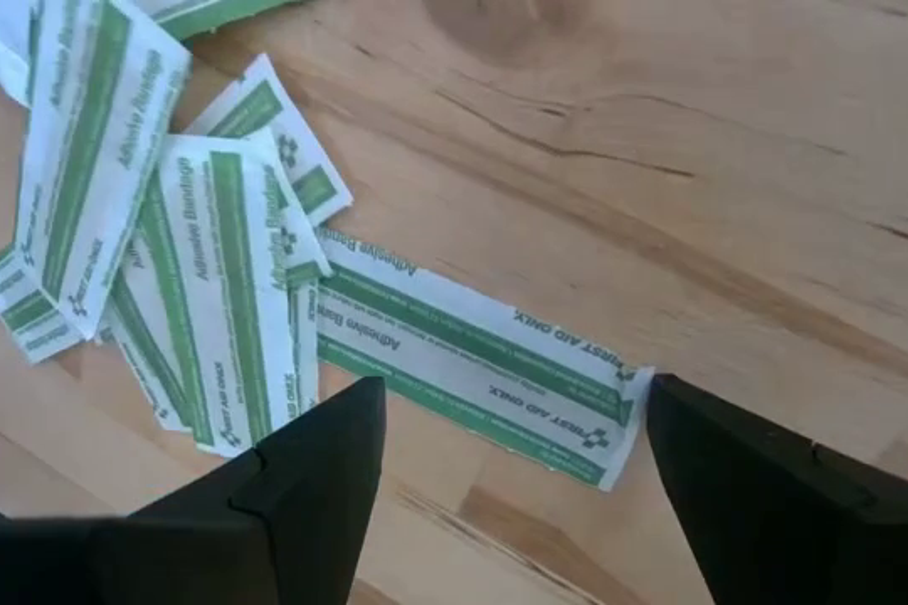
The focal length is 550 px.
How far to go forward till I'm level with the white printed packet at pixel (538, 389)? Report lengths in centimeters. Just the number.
1.4
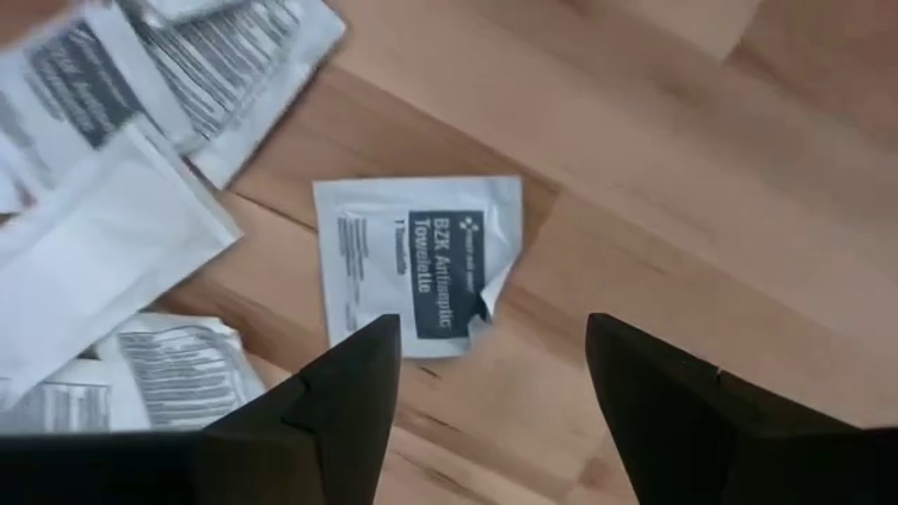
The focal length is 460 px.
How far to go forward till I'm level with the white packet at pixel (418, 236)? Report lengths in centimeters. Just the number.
2.2
